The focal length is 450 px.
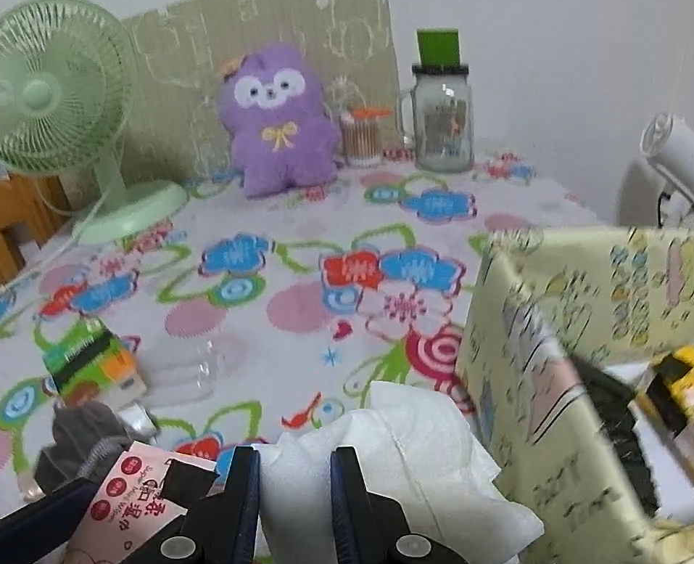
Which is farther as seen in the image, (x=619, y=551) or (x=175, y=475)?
(x=175, y=475)

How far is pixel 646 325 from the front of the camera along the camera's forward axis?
21.6 cm

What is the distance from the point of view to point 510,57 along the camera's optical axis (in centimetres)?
61.1

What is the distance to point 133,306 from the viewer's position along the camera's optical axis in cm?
36.3

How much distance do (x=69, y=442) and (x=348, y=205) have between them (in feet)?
1.233

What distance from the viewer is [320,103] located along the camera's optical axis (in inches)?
21.69

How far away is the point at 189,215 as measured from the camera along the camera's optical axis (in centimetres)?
52.8

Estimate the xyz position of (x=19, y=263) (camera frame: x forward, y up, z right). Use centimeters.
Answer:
(65.7, 5.7, -58.8)

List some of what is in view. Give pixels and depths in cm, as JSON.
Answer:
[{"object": "bin", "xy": [550, 425], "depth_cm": 12.2}]

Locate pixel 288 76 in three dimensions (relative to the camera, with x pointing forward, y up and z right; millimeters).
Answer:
(537, 270, -68)

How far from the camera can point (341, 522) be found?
0.280 ft

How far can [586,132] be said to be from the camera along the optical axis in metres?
0.681

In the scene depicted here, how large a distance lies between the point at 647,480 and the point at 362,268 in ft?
0.887

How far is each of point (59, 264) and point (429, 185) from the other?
18.16 inches

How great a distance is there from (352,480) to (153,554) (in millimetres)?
49

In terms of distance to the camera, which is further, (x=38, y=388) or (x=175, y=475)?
(x=38, y=388)

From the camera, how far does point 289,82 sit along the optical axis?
1.749 ft

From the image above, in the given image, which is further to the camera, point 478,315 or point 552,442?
point 478,315
